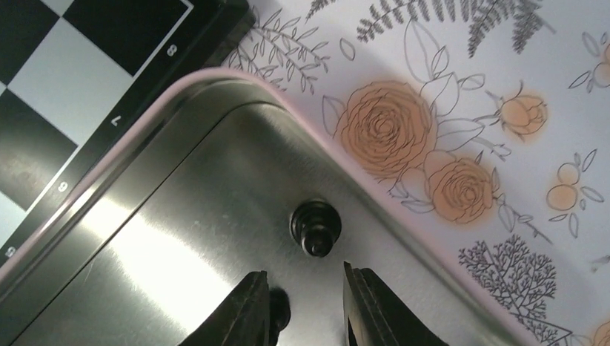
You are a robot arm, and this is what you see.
(1) How far is the black pawn at (316,228) from where the picture was taken?
A. 7.2 centimetres
B. 10.5 centimetres
Solution: B
(2) Out of the point at (430,327) and the point at (406,333), which one is the farther away?
A. the point at (430,327)
B. the point at (406,333)
Solution: A
(3) the camera and the point at (381,233) more than 20 centimetres apart?
A. Yes
B. No
Solution: B
(4) Can you tell how far the point at (35,142) is from the camera?
A. 11.3 centimetres
B. 5.5 centimetres
Solution: A
(5) Estimate the distance that separates the black pawn at (316,228) and the point at (430,327).
A. 7.2 centimetres
B. 2.8 centimetres
C. 4.5 centimetres
D. 1.8 centimetres
Solution: A
(6) Estimate how far from the lens the point at (574,226) is.
A. 13.2 centimetres
B. 3.5 centimetres
C. 6.8 centimetres
Solution: A
(7) What depth would a depth sensor at the camera report for the point at (181,232)?
A. 12.7 centimetres
B. 6.4 centimetres
Solution: A
